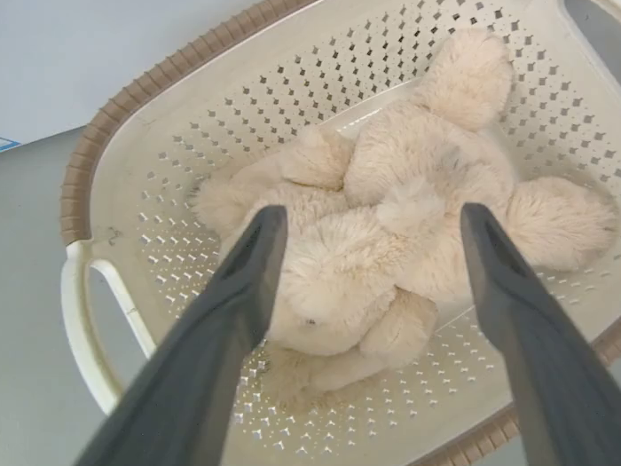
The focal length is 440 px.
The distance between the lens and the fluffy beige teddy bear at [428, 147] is 25.3 cm.
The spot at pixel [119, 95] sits 23.0 cm from the camera.
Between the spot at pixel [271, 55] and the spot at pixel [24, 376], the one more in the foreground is the spot at pixel [271, 55].
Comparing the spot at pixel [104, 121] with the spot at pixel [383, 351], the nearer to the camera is the spot at pixel [104, 121].
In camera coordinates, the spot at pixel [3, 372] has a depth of 40.1 cm.
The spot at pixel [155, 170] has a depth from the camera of 27.6 cm.
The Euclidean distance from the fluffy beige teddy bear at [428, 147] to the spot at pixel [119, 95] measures 17.0 cm.
